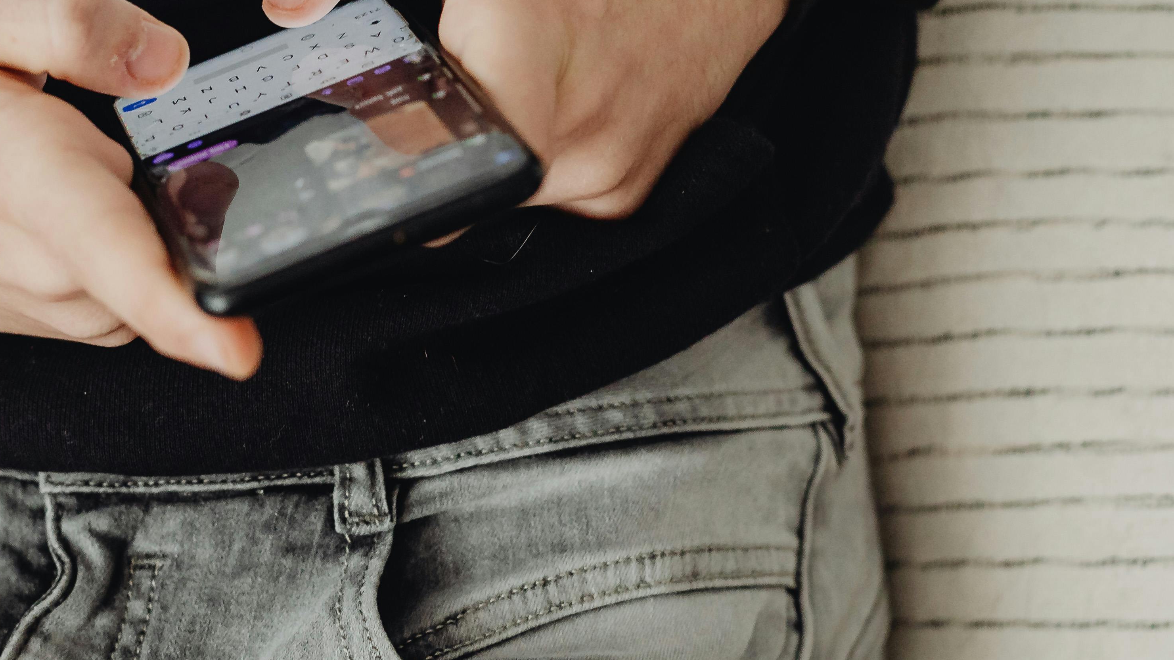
Estimate the distance between the camera and the smartphone at pixel column 320, row 157. (Unit: inches)
Answer: That's 14.7 in.
Report the point-to-point distance between the belt loop at pixel column 831, row 346 and the smartphone at pixel column 320, row 157. (Unit: inches)
Answer: About 7.4 in.
what depth is the belt loop at pixel column 831, row 346 at
(Unit: inches)
Answer: 20.0 in or so.
